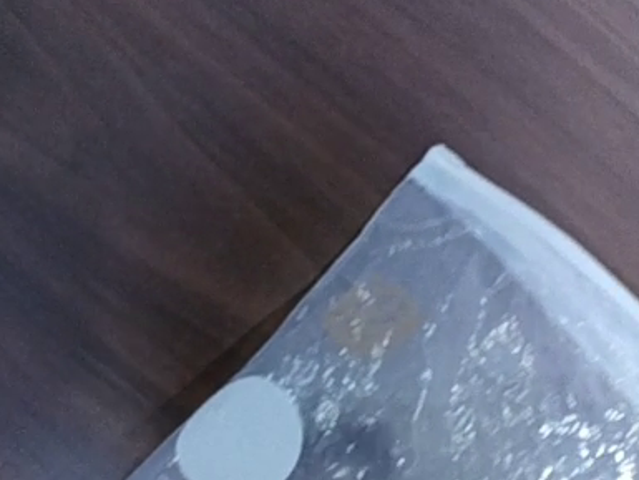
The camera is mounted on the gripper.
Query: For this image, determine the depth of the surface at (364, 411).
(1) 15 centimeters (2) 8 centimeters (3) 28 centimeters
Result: 1
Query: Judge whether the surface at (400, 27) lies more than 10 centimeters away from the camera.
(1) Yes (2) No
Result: 1
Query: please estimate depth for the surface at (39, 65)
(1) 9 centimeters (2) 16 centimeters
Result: 2
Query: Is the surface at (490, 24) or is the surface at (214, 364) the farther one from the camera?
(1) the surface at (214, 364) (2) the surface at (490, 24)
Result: 2
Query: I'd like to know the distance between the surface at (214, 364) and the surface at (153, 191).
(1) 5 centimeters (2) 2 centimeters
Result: 1
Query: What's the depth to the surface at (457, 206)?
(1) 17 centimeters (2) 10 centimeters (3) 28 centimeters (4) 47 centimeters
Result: 1
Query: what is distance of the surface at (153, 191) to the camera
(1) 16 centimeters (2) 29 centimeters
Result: 1
